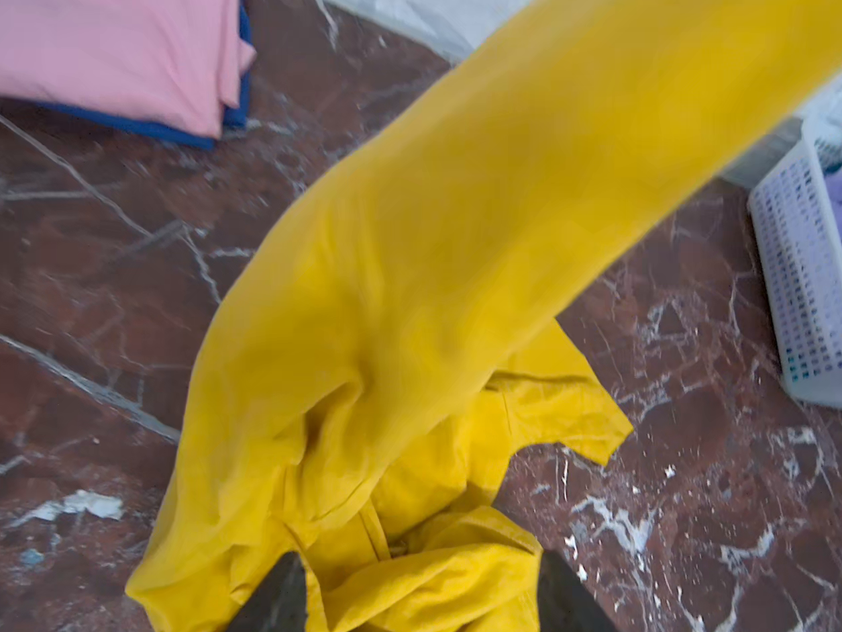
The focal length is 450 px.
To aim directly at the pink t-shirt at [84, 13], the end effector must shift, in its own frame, up.
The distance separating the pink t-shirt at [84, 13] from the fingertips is 42.6 centimetres.
